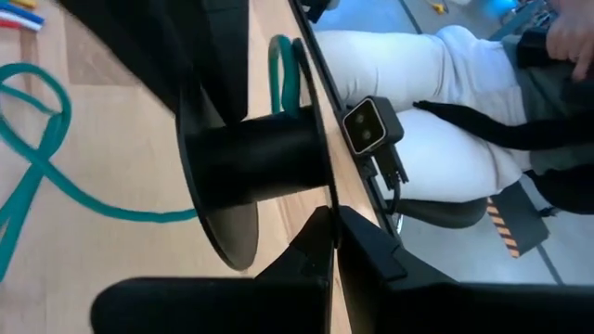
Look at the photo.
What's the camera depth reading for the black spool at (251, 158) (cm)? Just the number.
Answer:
9.6
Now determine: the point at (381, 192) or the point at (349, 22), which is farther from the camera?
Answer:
point at (349, 22)
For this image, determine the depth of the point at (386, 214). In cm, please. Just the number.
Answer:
30.1
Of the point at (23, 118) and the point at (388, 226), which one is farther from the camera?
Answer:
point at (388, 226)
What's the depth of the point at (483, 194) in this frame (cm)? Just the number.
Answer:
63.7
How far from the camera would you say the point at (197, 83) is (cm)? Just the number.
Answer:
9.4
